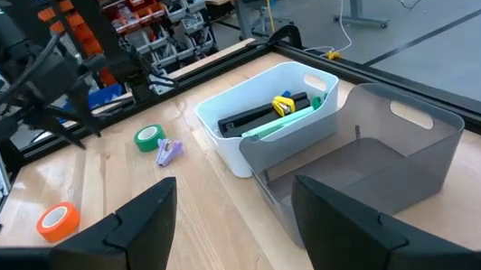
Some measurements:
1. Is the robot hand farther right than the white bin @ (283, 78)? Yes or no?
no
2. With the gripper held fixed, is a leftward move what the orange roll needs to line up with it? Yes or no?
no
3. If the orange roll were slid to the white bin @ (283, 78), which way would it move in the image, down or up?
up
4. Quick check: if the gripper pushes 31 inches straight ahead, do the fingertips stop short of the white bin @ (283, 78)? Yes or no?
no
5. After a forward step of 5.8 inches, would the gripper's fingertips sit short of the orange roll? Yes or no?
yes
